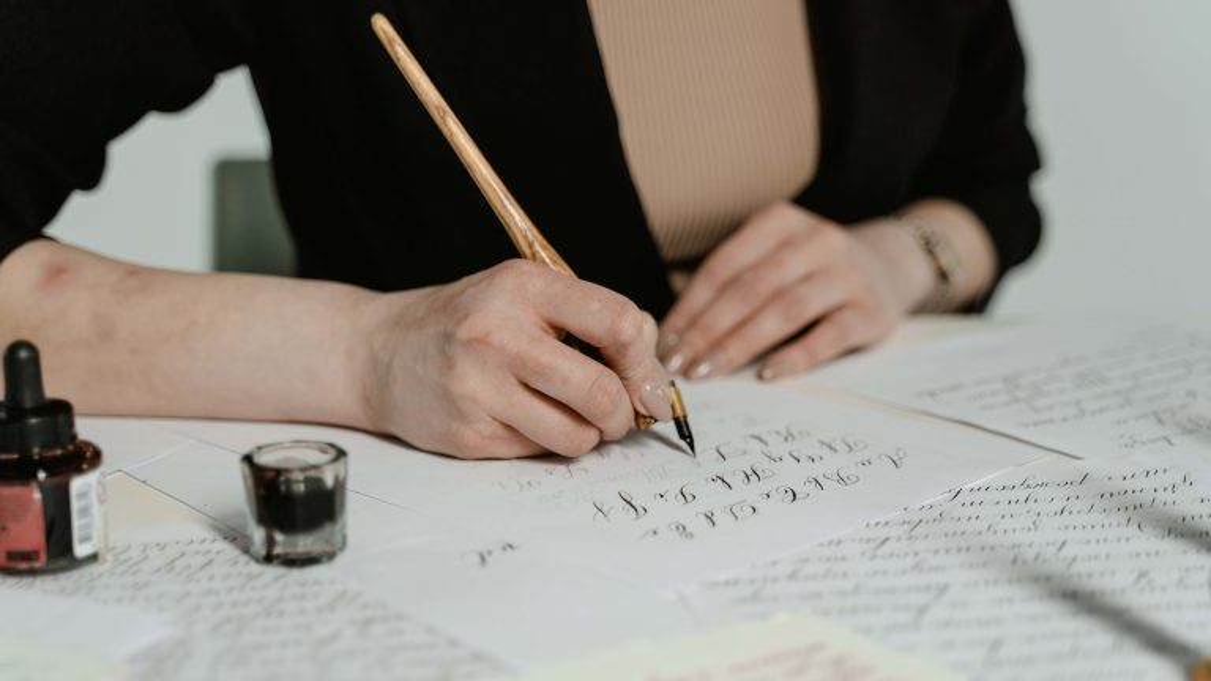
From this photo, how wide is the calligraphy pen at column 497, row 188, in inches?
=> It measures about 0.3 in.
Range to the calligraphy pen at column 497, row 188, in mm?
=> Looks like 681 mm.
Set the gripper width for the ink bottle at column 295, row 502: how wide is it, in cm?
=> Maybe 3.9 cm.
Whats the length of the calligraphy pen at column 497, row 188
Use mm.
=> 198 mm end to end.
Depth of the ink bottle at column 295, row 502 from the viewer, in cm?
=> Looks like 57.5 cm.
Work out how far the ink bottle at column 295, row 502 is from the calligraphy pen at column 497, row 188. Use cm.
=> Approximately 16.0 cm.
